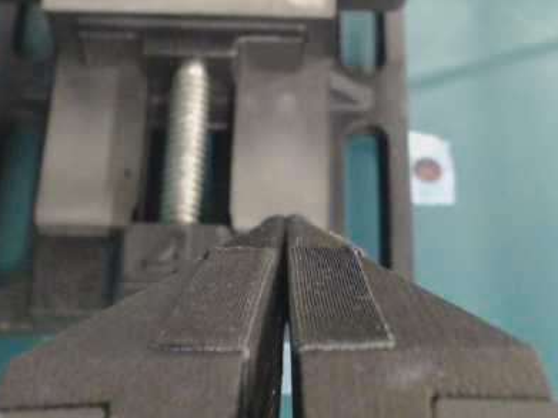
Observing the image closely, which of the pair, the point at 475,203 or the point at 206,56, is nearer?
the point at 206,56

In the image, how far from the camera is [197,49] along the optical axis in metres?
0.30

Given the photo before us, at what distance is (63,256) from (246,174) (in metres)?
0.06

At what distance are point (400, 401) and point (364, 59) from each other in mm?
293

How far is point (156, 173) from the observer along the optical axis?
324mm

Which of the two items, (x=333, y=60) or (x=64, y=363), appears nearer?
(x=64, y=363)

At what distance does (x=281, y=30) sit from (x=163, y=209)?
0.07 meters

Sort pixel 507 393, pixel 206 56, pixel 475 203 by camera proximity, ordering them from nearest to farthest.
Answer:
pixel 507 393 → pixel 206 56 → pixel 475 203

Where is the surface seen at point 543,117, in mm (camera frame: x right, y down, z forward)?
(102, -35, 348)

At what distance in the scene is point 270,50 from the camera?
12.20 inches

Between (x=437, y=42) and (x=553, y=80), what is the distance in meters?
0.05

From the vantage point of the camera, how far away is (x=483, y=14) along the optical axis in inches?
14.51

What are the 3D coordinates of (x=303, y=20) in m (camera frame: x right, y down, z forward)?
(0.008, -0.063, 0.301)

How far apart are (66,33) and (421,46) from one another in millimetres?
139

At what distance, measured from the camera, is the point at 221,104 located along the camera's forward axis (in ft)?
1.05

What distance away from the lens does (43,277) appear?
0.29m

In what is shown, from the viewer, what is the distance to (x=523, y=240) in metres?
0.33

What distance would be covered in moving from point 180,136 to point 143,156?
0.061ft

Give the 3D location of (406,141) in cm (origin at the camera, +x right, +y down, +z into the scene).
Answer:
(4.7, -2.5, 33.3)

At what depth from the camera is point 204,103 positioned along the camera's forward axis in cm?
30.6

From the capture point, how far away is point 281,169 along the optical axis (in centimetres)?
30.3

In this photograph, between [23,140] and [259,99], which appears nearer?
[259,99]

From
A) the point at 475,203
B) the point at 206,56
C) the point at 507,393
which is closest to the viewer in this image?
the point at 507,393
